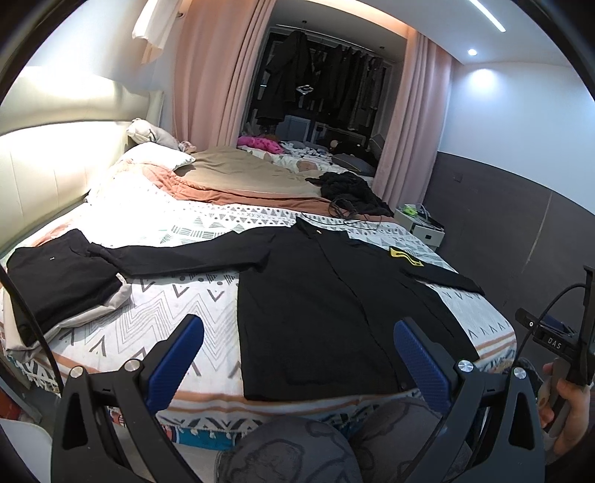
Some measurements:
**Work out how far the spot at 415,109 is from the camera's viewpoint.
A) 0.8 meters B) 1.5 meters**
B) 1.5 meters

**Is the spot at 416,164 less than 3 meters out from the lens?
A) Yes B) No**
A) Yes

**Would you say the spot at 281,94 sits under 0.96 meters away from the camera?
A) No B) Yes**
A) No

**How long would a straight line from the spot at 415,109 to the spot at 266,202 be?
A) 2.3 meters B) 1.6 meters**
B) 1.6 meters

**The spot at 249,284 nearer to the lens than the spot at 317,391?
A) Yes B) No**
B) No

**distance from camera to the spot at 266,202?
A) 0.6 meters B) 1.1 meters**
B) 1.1 meters

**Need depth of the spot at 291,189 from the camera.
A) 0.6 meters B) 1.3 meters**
B) 1.3 meters

